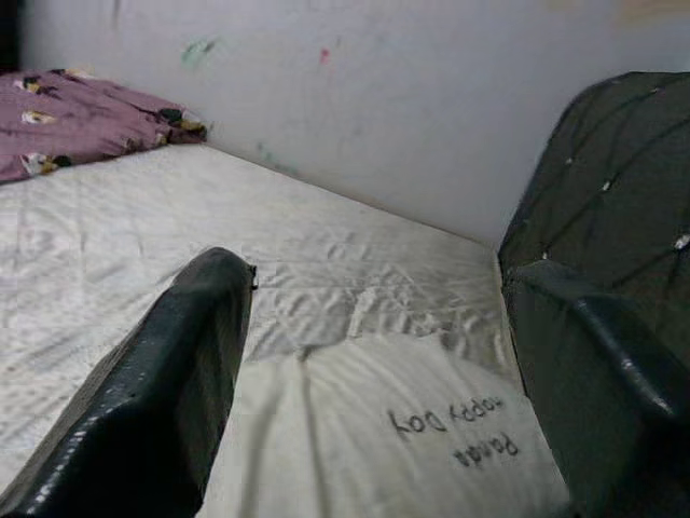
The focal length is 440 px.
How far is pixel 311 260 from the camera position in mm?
987

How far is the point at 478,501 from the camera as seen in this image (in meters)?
0.366

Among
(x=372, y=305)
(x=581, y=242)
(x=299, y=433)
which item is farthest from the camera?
(x=372, y=305)

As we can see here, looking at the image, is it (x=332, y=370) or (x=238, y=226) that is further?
(x=238, y=226)

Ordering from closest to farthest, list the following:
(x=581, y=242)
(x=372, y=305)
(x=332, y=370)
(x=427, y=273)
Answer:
1. (x=332, y=370)
2. (x=581, y=242)
3. (x=372, y=305)
4. (x=427, y=273)

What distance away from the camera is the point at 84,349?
593 mm

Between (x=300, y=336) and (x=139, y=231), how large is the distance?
42.0 centimetres

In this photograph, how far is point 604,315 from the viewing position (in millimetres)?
70

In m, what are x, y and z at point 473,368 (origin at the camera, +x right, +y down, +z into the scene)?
(0.154, 0.138, 0.533)

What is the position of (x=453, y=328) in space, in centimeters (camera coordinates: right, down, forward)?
(21.6, 15.0, 89.1)

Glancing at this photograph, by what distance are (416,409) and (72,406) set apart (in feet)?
1.296

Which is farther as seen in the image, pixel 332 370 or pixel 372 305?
pixel 372 305

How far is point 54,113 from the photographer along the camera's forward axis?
4.201 ft

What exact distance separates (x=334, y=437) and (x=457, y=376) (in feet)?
0.627

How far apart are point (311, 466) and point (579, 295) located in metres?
0.303

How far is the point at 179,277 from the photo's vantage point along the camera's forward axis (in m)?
0.080

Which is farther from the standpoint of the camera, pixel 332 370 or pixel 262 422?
pixel 332 370

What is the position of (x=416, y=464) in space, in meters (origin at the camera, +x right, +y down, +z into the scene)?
(0.058, 0.173, 0.363)

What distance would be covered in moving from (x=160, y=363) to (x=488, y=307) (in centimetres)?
101.6

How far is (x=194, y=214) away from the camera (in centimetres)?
103.1

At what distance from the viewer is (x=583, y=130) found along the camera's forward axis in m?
0.947

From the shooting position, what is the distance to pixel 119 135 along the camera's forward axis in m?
1.264

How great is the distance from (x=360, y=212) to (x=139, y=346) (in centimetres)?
128.7
